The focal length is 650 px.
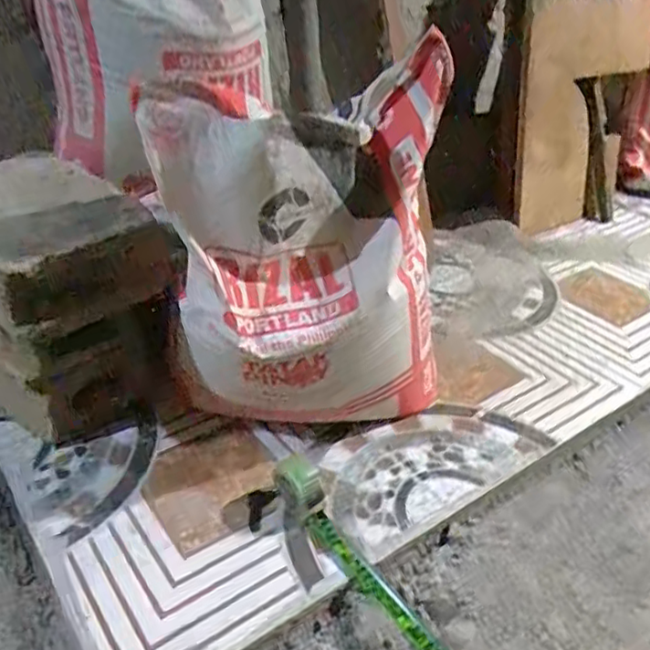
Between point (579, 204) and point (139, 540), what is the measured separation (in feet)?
3.77

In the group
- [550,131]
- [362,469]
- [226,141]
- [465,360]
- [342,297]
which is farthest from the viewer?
[550,131]

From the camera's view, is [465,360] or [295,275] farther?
[465,360]

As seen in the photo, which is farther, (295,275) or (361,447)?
(361,447)

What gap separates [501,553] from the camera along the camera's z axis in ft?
2.47

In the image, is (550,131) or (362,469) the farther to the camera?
(550,131)

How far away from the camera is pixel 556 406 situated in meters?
0.92

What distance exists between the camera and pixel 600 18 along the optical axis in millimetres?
1322

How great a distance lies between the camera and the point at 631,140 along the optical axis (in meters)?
1.52

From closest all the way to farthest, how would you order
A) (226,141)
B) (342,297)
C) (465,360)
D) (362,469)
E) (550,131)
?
(226,141), (342,297), (362,469), (465,360), (550,131)

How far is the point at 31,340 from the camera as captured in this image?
0.75 m

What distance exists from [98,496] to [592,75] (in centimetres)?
123.8

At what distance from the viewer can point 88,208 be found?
2.545 ft

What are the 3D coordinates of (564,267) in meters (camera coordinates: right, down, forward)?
(0.472, -0.114, 1.281)

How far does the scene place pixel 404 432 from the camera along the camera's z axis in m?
0.85

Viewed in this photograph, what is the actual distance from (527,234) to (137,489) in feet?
3.20

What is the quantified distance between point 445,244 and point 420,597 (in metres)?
0.79

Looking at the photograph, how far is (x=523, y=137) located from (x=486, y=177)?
10.4 cm

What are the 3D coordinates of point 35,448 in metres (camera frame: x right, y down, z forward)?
(-0.360, 0.154, 0.809)

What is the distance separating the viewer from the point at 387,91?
751 millimetres

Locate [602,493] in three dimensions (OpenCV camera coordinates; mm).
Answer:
(360, 218, 842)

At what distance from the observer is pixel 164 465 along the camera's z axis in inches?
31.15

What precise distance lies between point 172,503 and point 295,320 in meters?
0.26
